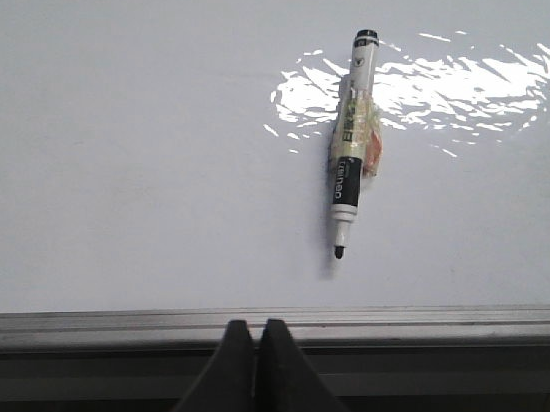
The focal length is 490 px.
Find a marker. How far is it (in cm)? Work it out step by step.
Pixel: (347, 147)
Endpoints: (333, 141), (365, 146)
Span in pixels = √((365 - 333)² + (146 - 141)²) = 32 px
Real span ≈ 1.9 cm
Distance from the camera = focal length × real span / span in pixels = 490 × 1.9 / 32 = 29.1 cm
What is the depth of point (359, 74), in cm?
28.3
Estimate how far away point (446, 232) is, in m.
0.292
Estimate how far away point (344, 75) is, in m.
0.313
